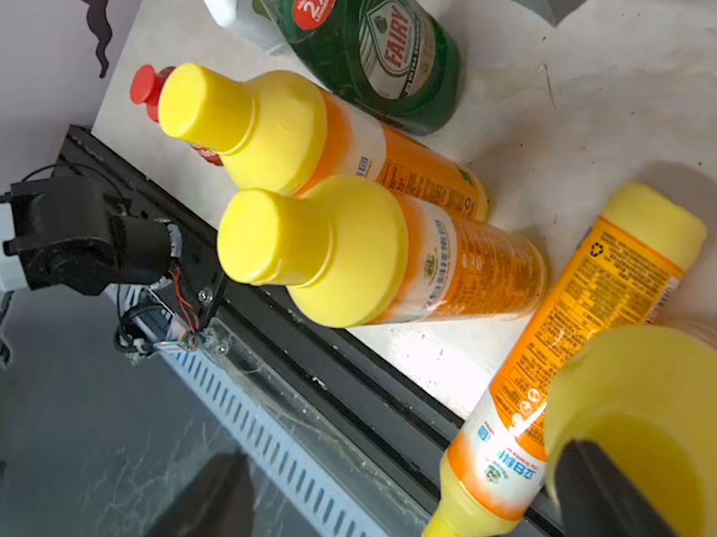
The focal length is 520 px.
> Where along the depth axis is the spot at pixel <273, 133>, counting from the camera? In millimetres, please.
Maybe 206 millimetres.
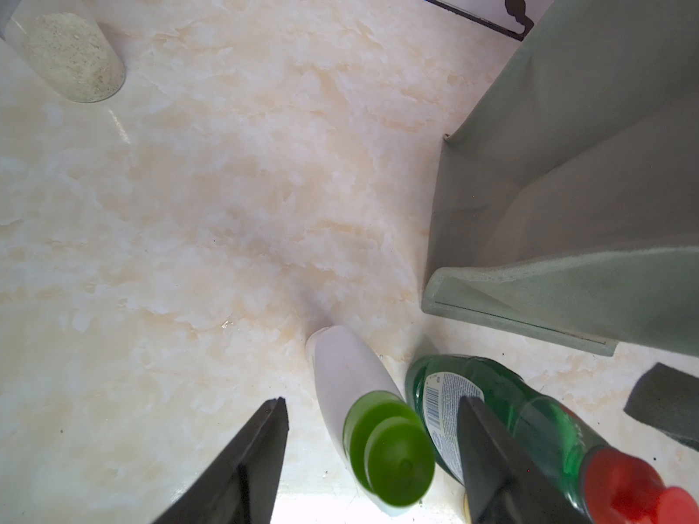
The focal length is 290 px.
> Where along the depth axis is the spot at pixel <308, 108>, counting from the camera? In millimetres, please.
Maybe 334 millimetres.
